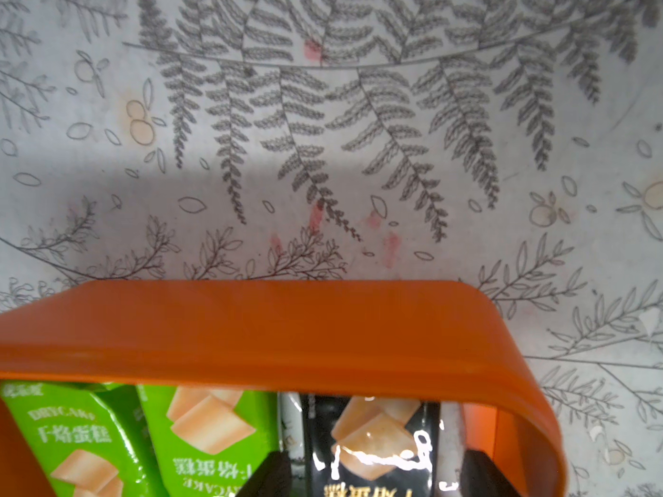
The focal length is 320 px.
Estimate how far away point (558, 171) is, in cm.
10.0
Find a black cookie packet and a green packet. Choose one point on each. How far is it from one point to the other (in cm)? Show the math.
Black cookie packet: pixel (369, 437), depth ≈ 10.0 cm
Green packet: pixel (83, 427), depth ≈ 11.3 cm
Difference across the image ≈ 10.2 cm
Depth difference = 11.3 − 10.0 = 1.3 cm
Total distance = √(difference across the image² + depth difference²) = √(10.2² + 1.3²) = 10.3 cm
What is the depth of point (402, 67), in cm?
9.7
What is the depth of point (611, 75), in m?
0.091
